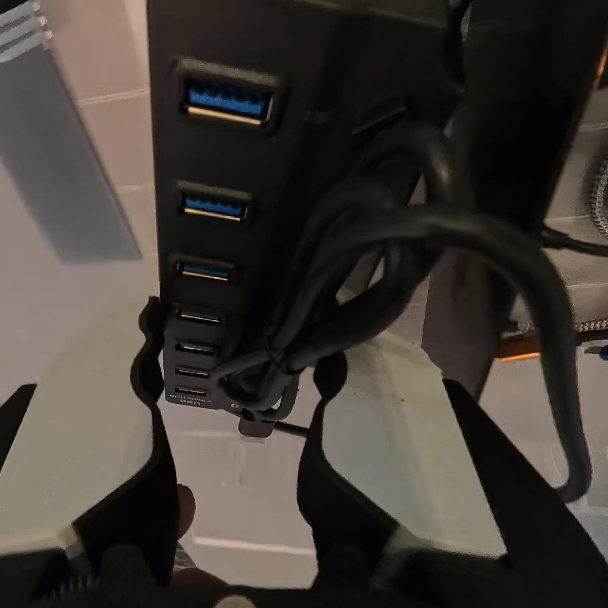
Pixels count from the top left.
- camera depth of the long black multi-port USB hub at 257,132: 7.4cm
- deeper of the surface at 121,119 and the surface at 488,304: the surface at 121,119
- greater camera distance (the surface at 210,466, the surface at 372,508): the surface at 210,466
